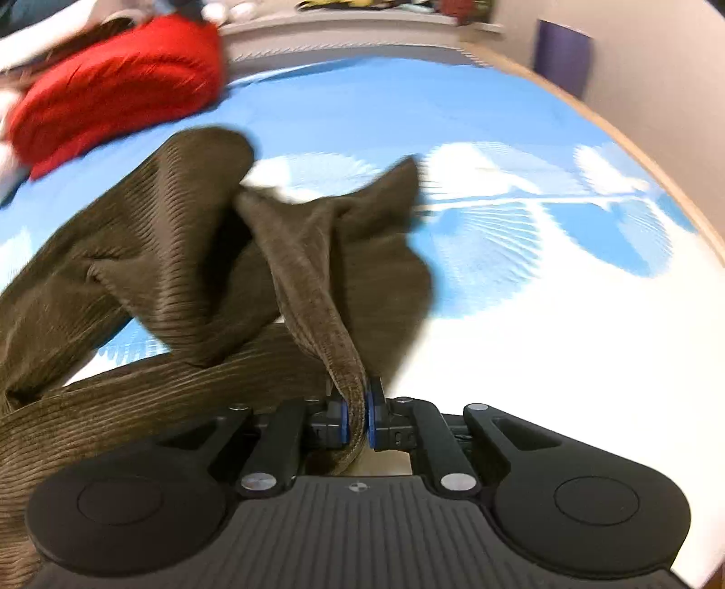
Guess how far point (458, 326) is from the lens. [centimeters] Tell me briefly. Point (458, 326) sits about 27.3 cm away.
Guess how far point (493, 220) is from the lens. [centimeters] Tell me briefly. Point (493, 220) sits about 35.6 cm away.
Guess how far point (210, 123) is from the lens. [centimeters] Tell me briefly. Point (210, 123) sits about 54.6 cm away.
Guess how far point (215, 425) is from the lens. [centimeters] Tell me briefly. Point (215, 425) sits about 7.9 cm away.
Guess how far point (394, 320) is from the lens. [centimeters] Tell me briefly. Point (394, 320) sits about 25.1 cm away.
